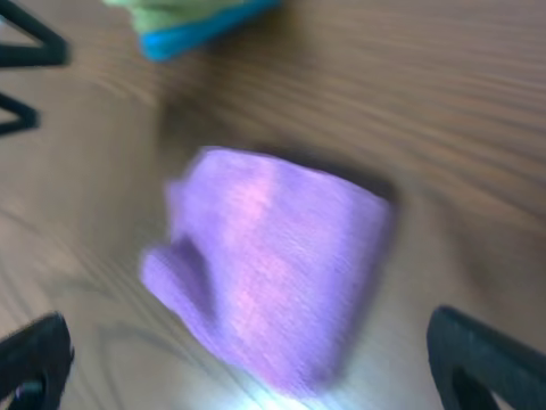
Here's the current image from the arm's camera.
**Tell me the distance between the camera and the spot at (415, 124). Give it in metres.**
approximately 0.263 meters

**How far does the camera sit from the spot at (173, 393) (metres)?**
approximately 0.273 meters

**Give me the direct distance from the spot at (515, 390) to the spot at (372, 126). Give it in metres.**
approximately 0.229 meters

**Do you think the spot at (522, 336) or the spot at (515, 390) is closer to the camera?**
the spot at (515, 390)

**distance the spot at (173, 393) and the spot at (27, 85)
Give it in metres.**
approximately 0.480 meters

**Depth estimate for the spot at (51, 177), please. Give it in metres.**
approximately 0.413 meters

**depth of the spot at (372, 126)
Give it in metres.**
approximately 0.275 meters

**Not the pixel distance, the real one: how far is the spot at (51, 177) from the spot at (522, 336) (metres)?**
approximately 0.456 meters

